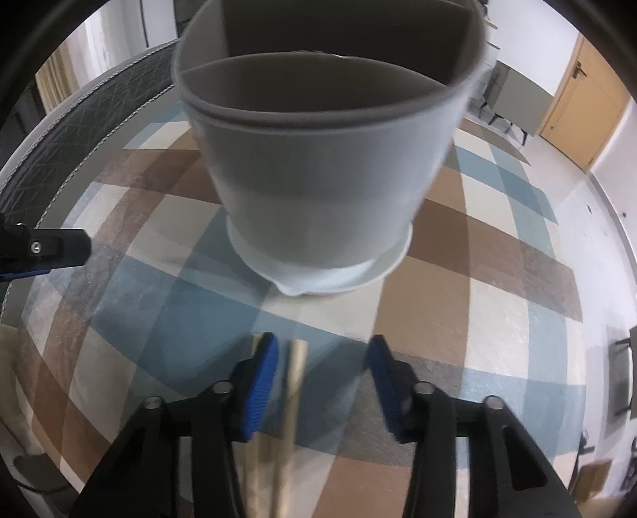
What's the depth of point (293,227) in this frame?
84 mm.
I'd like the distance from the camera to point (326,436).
105 mm.
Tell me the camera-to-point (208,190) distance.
174 mm.
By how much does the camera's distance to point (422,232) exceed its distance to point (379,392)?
71 mm.
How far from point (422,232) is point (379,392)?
119 mm.
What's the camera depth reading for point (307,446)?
102 mm.
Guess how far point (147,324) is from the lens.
123 mm.
